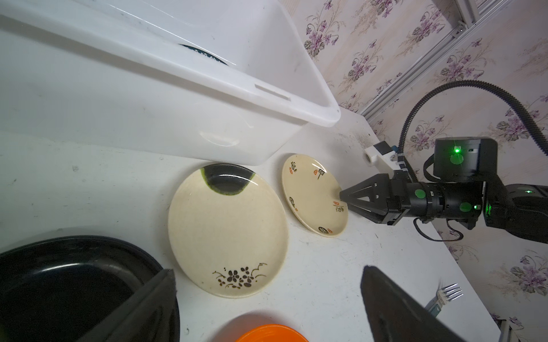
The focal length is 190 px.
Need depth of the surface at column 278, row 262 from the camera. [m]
~0.236 m
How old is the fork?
I can't tell the fork's age from a photo.
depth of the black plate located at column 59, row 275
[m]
~0.140 m
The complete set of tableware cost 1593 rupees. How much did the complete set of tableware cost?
The complete set of tableware cost 1593 rupees.
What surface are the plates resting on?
A white tabletop.
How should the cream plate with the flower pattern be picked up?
Grip it gently by the rim and keep it steady so it doesn't slip or chip.
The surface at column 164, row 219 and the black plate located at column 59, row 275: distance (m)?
~0.080 m
